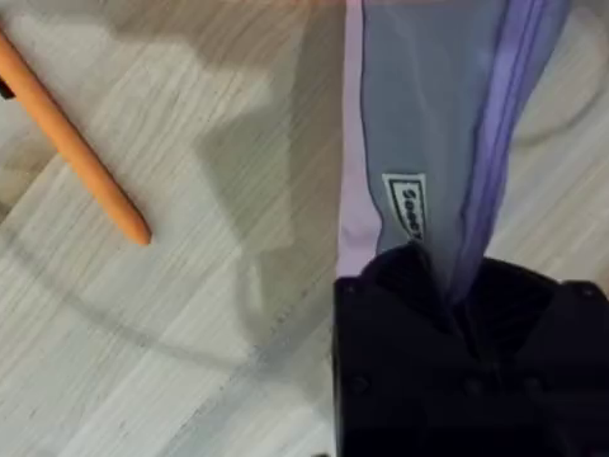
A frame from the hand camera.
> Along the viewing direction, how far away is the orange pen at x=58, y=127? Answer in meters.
About 0.209m
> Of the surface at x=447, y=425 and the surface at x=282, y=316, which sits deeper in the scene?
The surface at x=282, y=316
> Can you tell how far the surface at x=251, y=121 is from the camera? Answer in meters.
About 0.229m
